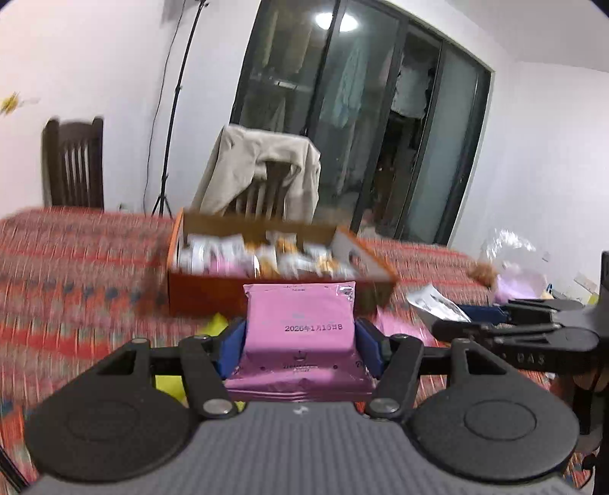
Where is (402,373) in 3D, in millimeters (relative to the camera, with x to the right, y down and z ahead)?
(29, 35, 75)

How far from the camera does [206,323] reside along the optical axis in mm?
323

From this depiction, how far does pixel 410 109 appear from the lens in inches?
103.71

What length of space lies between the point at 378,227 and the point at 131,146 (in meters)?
2.49

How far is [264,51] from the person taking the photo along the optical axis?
1.66 meters

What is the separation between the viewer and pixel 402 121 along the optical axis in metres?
2.80

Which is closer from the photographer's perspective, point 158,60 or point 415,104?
point 158,60

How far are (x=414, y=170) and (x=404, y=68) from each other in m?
1.22

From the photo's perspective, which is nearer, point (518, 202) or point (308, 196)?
point (308, 196)

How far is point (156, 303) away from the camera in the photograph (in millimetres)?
328

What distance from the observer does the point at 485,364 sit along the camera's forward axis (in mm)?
73

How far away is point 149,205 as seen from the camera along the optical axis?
160.2 cm

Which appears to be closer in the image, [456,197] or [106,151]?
[106,151]

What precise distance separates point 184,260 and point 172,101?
4.749 feet

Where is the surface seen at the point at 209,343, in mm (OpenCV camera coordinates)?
(-35, 34, 99)

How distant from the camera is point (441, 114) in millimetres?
2120

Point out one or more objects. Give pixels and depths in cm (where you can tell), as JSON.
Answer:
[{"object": "pink snack packet", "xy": [301, 328], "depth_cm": 12.8}, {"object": "white packet", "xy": [436, 303]}]

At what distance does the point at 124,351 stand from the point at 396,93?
3176 mm
